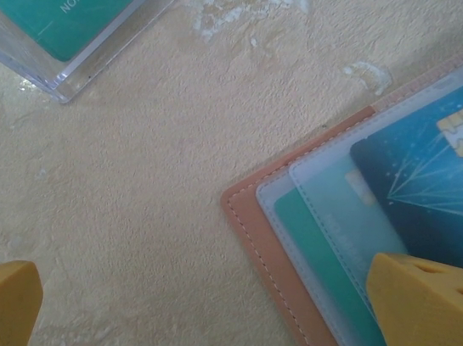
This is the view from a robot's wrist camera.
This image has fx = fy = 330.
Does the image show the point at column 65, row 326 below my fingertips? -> yes
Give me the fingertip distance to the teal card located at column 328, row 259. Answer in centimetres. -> 3.8 centimetres
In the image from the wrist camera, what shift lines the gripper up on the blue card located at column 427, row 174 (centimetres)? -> 6.2 centimetres right, 2.7 centimetres up
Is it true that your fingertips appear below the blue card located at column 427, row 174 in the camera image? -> yes
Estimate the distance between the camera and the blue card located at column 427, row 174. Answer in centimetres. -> 9.0 centimetres
